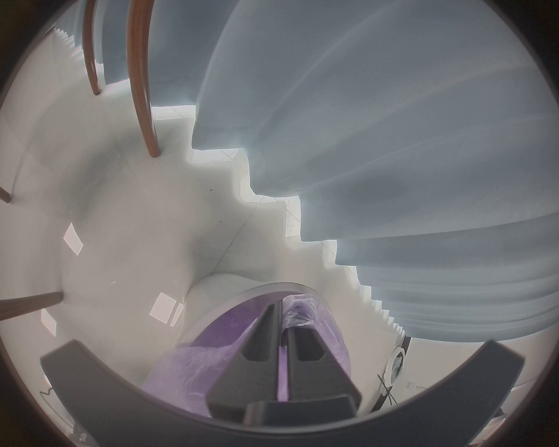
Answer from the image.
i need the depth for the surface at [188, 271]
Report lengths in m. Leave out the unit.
0.295
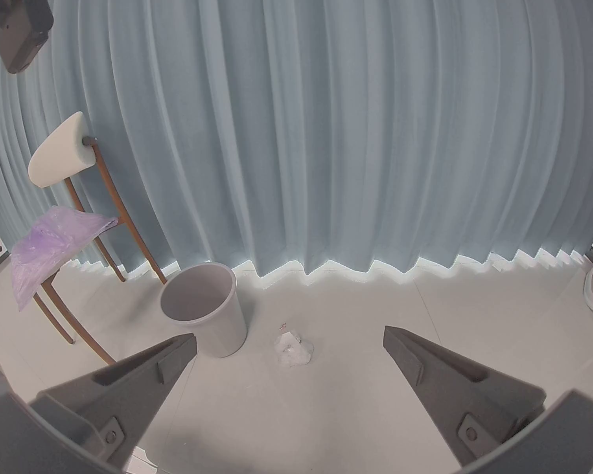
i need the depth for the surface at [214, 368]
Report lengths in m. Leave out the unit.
0.498
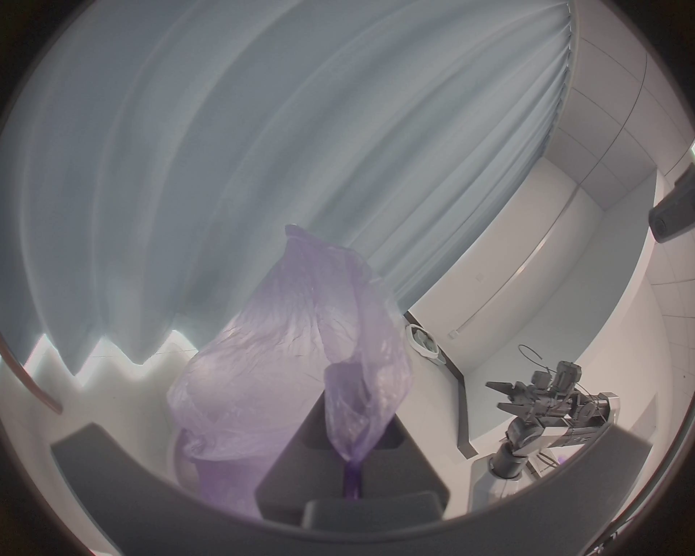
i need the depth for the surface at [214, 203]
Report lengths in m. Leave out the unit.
0.268
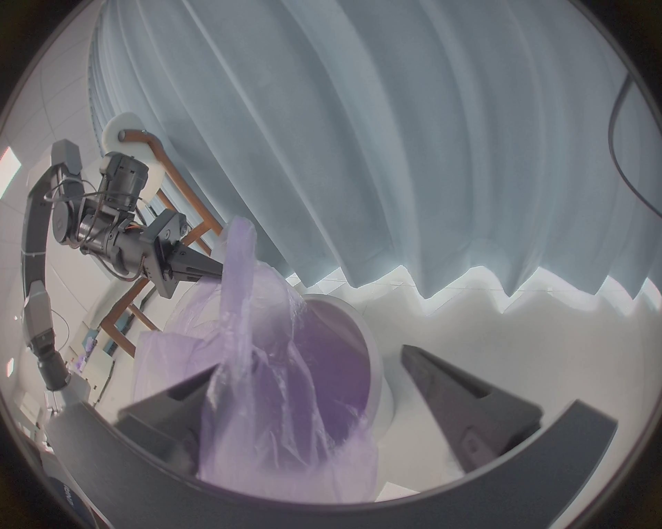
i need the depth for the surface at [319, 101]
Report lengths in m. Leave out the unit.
0.244
